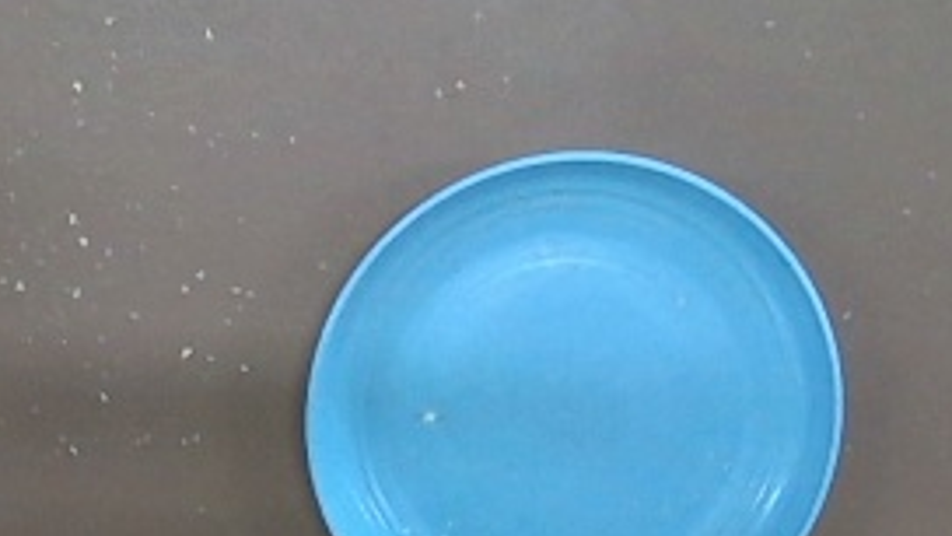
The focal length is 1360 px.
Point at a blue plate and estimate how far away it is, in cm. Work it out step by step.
Pixel: (575, 394)
Edges: (309, 413), (841, 413)
Apparent span = 841 - 309 = 532 px
Physical span ≈ 19.8 cm
Depth = focal length × physical span / apparent span = 1360 × 19.8 / 532 = 50.6 cm
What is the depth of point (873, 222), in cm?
50.9
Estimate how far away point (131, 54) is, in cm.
49.2
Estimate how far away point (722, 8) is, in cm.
49.0
